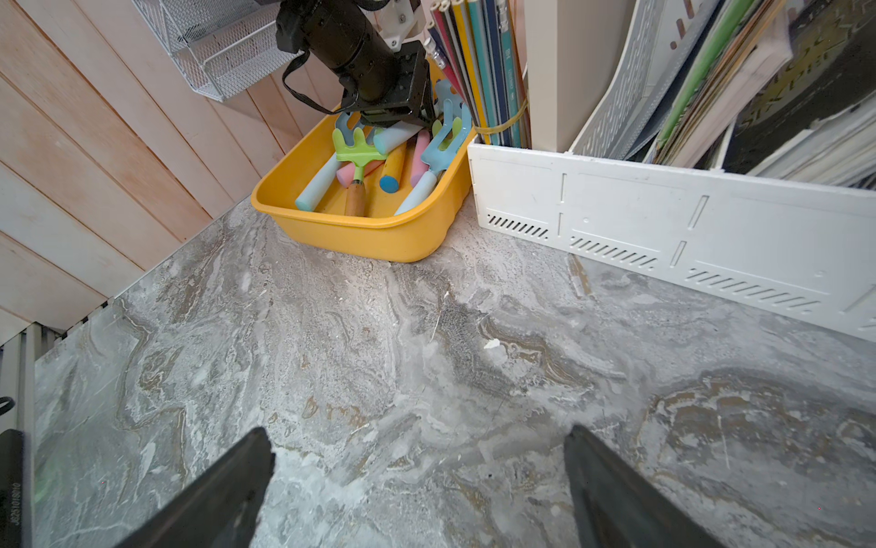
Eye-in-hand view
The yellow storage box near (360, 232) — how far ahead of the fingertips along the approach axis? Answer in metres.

0.219 metres

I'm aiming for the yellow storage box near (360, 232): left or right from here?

Left

